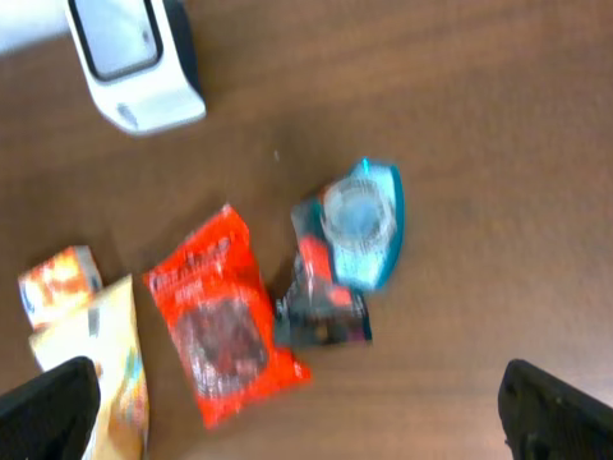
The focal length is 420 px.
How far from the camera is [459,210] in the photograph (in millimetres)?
338

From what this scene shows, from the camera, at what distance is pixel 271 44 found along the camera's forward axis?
393mm

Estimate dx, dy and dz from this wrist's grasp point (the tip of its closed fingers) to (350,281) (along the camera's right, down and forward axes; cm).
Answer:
(2.6, -0.7, 12.7)

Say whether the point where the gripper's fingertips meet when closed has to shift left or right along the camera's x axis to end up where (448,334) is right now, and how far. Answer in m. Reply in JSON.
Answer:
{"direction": "right", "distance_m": 0.115}

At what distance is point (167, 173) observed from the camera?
1.326ft

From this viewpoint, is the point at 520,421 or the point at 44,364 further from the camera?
the point at 44,364

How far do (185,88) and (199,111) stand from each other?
4.1cm

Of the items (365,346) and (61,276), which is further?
(61,276)

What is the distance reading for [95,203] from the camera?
42.1cm

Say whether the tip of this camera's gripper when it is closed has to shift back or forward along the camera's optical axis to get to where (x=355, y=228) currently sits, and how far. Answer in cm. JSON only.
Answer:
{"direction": "forward", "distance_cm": 8.7}

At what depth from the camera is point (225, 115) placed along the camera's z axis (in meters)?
0.396

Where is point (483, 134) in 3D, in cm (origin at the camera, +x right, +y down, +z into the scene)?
(14.4, -7.8, 34.0)

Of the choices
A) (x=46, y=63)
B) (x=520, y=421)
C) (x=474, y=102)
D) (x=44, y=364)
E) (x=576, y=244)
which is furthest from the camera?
(x=46, y=63)

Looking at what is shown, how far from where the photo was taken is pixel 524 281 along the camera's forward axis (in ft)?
1.053

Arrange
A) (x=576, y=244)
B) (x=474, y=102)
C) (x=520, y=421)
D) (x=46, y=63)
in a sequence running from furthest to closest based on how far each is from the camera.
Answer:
(x=46, y=63) → (x=474, y=102) → (x=576, y=244) → (x=520, y=421)

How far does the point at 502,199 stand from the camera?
1.087ft

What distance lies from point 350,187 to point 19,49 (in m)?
0.494

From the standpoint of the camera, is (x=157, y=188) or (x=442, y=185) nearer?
(x=442, y=185)

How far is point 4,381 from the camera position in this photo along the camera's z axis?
42.3cm

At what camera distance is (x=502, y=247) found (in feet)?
1.074

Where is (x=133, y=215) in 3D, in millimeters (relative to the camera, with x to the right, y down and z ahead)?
(-173, -15, 408)

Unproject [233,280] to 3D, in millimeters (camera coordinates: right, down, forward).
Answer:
(-61, 42, 342)

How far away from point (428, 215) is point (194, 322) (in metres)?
0.213

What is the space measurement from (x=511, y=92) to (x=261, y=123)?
21.5 centimetres

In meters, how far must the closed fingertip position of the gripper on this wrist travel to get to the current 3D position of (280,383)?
0.248

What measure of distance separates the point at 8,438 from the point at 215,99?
1.228 feet

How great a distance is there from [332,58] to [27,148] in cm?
34.9
